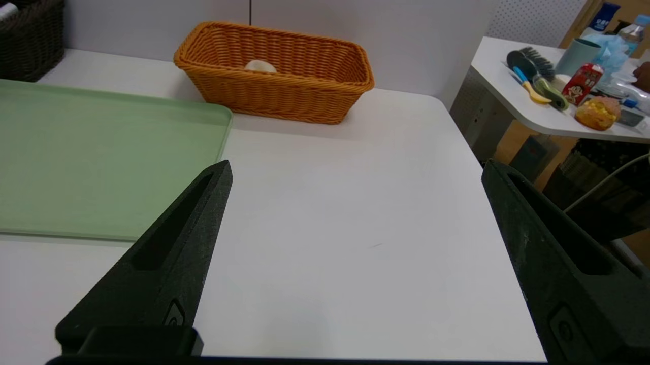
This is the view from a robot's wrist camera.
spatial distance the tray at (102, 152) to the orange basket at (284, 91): 250 millimetres
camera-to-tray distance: 407 millimetres
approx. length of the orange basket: 279 millimetres
